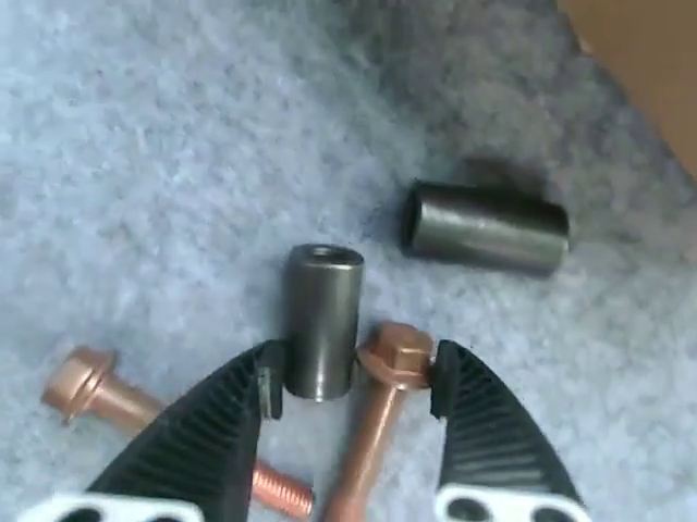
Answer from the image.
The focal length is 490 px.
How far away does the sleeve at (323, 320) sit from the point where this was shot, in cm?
around 11.8 centimetres

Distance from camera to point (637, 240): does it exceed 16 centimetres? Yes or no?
no

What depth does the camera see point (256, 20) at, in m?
around 0.114 metres

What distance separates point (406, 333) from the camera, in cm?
around 12.8 centimetres

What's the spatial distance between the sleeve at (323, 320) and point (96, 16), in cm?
around 8.7 centimetres

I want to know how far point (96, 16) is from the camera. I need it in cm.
around 11.3 centimetres

